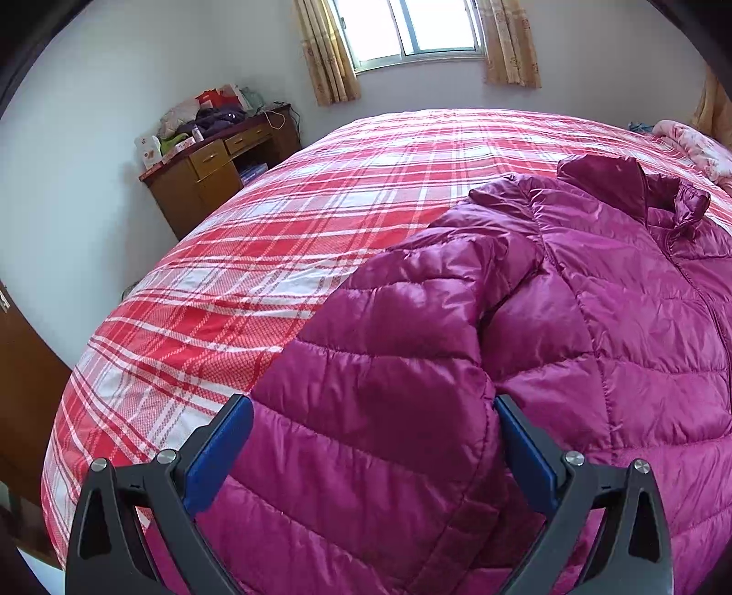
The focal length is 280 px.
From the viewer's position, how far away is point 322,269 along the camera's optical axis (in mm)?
248

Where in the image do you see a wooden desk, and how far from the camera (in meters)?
(215, 170), 1.330 meters

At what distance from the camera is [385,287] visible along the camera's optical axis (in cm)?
15.7

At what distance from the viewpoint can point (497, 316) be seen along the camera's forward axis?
5.45 inches

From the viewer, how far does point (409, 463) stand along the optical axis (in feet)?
0.30

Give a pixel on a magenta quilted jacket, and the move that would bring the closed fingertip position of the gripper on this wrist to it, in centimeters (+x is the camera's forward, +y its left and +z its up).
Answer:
(595, 321), offset (-1.9, -11.9, 3.2)

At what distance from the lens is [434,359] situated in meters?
0.11

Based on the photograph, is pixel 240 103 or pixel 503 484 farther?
pixel 240 103

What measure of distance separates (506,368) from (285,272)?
0.695 feet

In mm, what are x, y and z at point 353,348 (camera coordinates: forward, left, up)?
(144, 7, -17)

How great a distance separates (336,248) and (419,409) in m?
0.20

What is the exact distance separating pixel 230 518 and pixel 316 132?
2.48 m

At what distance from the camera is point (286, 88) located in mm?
1674

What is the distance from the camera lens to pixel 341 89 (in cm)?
153.6

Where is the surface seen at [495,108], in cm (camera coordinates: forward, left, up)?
(138.3, -86.6, 140.8)

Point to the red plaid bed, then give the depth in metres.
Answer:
(320,206), 0.353 metres

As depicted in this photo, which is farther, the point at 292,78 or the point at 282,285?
the point at 292,78

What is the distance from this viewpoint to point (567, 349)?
108 mm

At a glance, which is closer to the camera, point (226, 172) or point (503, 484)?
point (503, 484)

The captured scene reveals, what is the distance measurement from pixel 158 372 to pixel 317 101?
2.23m
